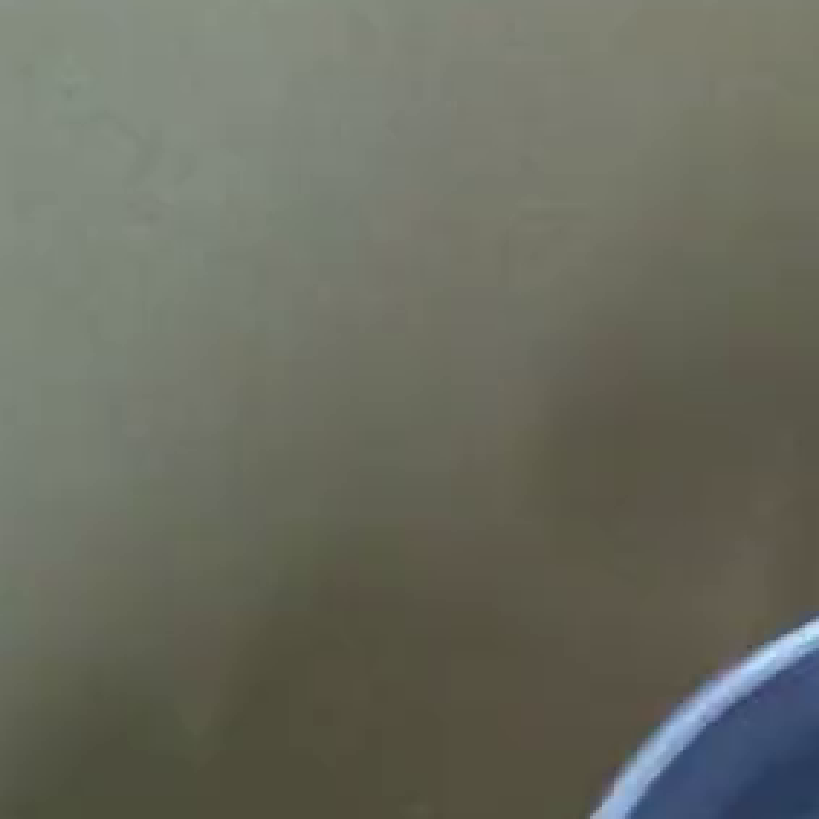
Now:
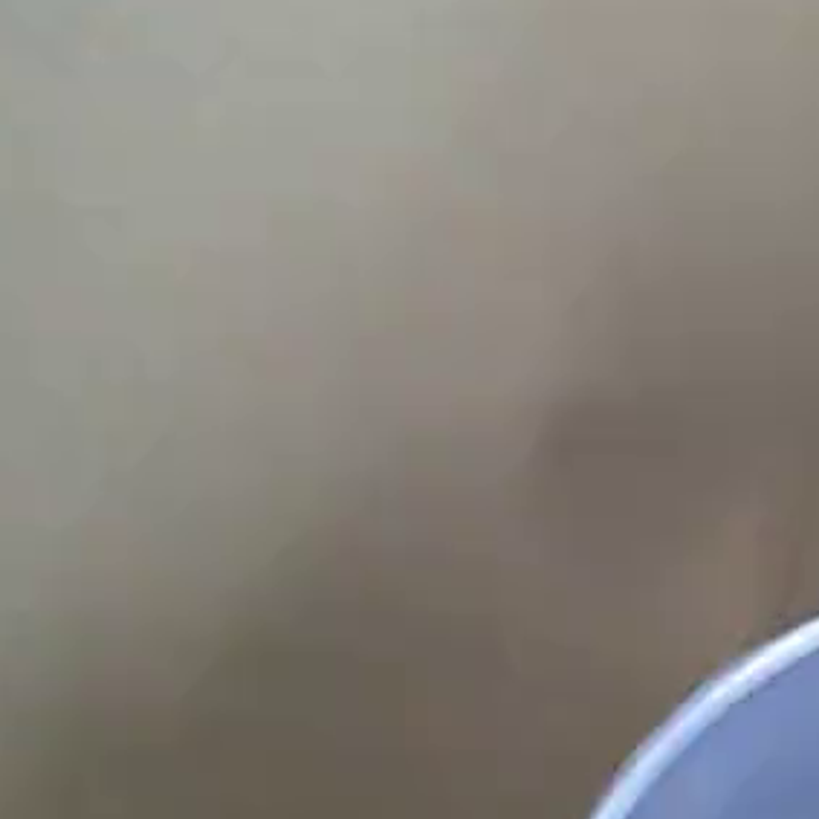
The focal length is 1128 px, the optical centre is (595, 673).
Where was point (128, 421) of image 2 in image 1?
[10, 200]
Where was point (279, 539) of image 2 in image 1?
[177, 330]
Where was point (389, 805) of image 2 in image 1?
[303, 621]
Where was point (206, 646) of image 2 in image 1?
[102, 447]
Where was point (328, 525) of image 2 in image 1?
[229, 315]
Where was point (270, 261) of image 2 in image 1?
[158, 25]
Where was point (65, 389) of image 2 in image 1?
out of view
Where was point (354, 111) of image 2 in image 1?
out of view
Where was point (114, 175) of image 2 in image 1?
out of view
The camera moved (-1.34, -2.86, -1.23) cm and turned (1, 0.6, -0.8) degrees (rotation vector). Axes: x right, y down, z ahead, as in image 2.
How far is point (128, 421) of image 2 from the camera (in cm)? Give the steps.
In image 1: (10, 200)
Lens distortion: small
Without the rotation = (10, 200) rotated by (-1, -0.6, 0.8) degrees = (6, 212)
Shift in y = 212 - 421 = -209 px
Pixels from centre = 212 - 673 = -461 px
Depth = (focal length × move down - pixels from centre × move ahead) / shift = (1128 × (-2.86) - (-461) × (-1.23)) / (-209) = (-3226.08 - 567.03) / (-209) = -3793.11 / (-209) = 18.1 cm
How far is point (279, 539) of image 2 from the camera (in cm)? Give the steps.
In image 1: (177, 330)
Lens distortion: small
Without the rotation = (177, 330) rotated by (-1, -0.6, 0.8) degrees = (170, 344)
Shift in y = 344 - 539 = -195 px
Pixels from centre = 344 - 673 = -329 px
Depth = (focal length × move down - pixels from centre × move ahead) / shift = (1128 × (-2.86) - (-329) × (-1.23)) / (-195) = (-3226.08 - 404.67) / (-195) = -3630.75 / (-195) = 18.6 cm
